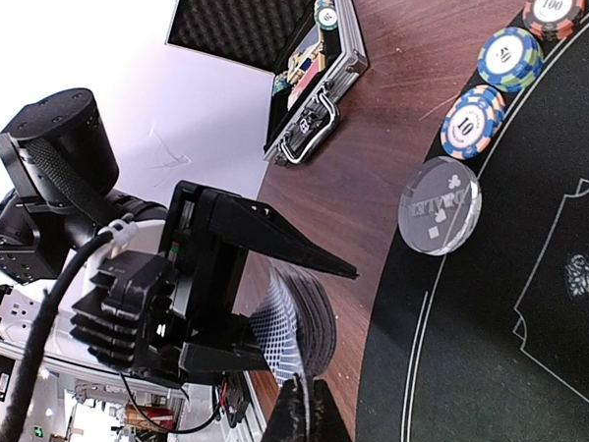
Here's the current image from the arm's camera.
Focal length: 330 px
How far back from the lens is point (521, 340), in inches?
The estimated depth of point (521, 340) from the camera is 4.8 inches.
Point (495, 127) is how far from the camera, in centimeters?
The range from the camera to point (495, 127) is 15.6 centimeters.
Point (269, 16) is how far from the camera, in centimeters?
Measured from the camera, point (269, 16) is 46.9 centimeters away.
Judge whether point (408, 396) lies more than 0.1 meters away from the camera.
yes
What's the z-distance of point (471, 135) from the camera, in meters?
The z-distance from the camera to point (471, 135) is 0.167 meters.
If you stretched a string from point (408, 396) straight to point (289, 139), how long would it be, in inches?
The segment joining point (408, 396) and point (289, 139) has a length of 13.0 inches.
